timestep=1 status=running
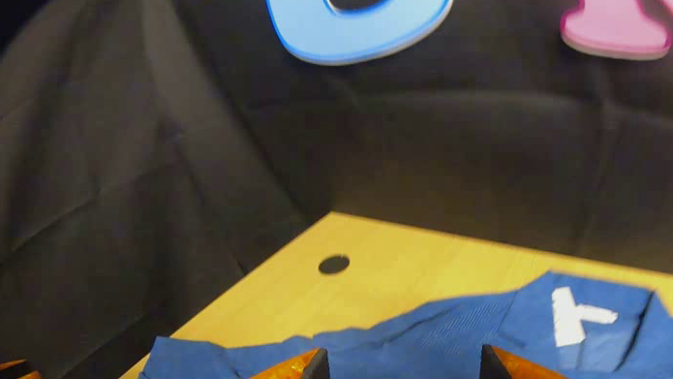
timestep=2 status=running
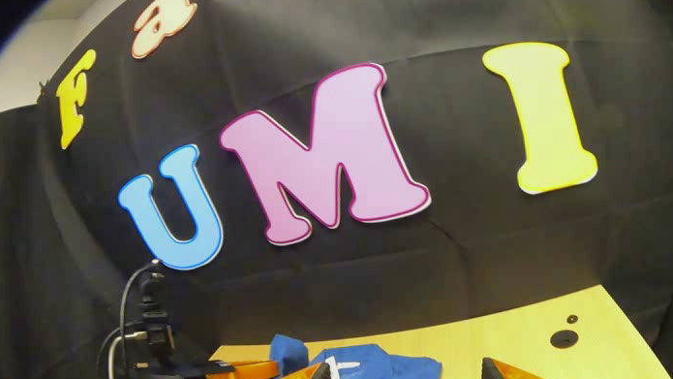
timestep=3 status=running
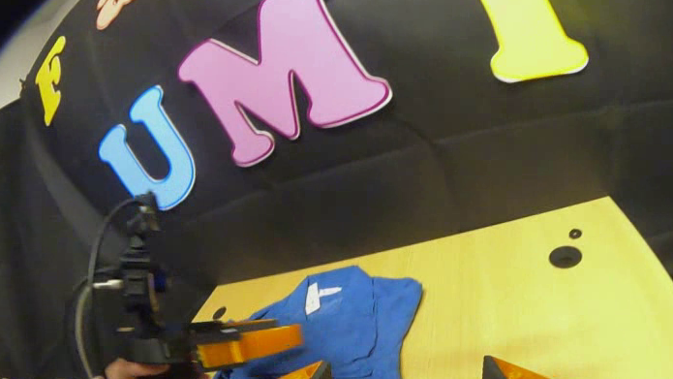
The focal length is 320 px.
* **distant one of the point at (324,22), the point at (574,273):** The point at (324,22)
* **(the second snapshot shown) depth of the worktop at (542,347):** 16.1 in
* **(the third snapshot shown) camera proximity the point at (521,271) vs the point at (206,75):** The point at (521,271)
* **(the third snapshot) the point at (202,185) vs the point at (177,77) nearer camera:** The point at (177,77)
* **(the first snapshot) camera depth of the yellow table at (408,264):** 17.5 in
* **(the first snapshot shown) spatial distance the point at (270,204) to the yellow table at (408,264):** 17.2 in
